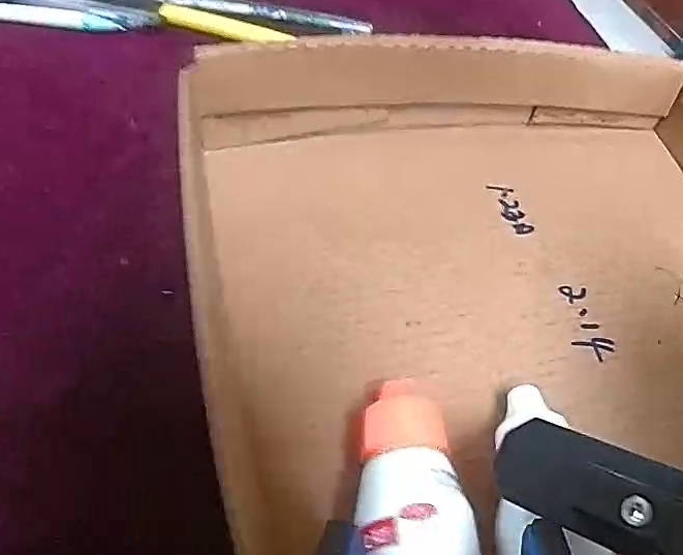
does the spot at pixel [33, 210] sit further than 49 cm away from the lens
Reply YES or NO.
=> NO
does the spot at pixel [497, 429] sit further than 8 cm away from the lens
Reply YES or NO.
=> YES
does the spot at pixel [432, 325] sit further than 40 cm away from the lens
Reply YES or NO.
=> NO
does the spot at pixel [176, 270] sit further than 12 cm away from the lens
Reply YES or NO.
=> YES
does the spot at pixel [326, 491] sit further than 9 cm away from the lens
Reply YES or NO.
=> YES
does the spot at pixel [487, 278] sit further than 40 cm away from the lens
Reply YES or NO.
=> NO
